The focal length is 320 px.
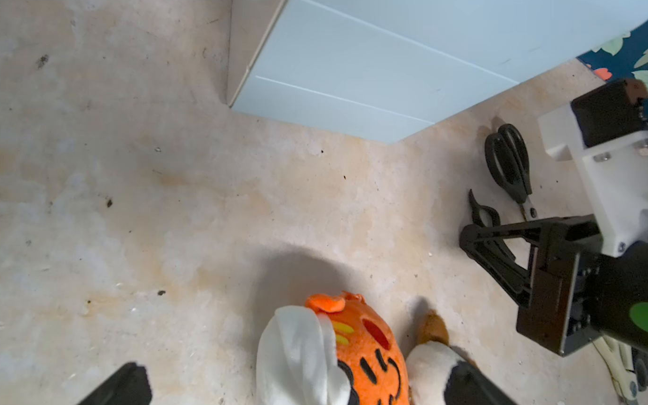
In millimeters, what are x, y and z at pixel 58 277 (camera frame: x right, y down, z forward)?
(-135, 36, 151)

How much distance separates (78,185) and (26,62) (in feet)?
0.220

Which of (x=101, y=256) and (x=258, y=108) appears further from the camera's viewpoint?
(x=258, y=108)

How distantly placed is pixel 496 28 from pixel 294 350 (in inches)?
6.19

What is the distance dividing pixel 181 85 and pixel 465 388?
20.3 cm

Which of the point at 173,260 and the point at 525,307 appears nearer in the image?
the point at 173,260

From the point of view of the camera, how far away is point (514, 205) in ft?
1.114

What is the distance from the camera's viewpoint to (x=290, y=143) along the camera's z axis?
0.225m

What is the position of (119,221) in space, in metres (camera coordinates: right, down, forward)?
(-0.114, 0.010, 0.168)

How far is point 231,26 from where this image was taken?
20.7 cm

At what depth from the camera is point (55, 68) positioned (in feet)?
0.532

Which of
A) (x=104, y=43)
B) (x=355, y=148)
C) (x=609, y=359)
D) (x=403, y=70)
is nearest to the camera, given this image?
(x=403, y=70)

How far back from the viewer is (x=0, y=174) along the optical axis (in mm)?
145

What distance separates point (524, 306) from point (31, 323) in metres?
0.271

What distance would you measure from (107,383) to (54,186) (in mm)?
125

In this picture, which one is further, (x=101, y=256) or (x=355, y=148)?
(x=355, y=148)

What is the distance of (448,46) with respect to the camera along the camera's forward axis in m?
0.138

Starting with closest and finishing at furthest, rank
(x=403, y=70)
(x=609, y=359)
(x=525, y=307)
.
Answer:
1. (x=403, y=70)
2. (x=525, y=307)
3. (x=609, y=359)

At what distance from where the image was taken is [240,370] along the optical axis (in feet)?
0.617

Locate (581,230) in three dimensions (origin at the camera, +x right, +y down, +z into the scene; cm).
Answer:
(16.4, 1.7, 21.4)

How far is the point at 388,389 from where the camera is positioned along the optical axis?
0.559 feet

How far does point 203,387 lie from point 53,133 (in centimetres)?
15.4

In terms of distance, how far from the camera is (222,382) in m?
0.182
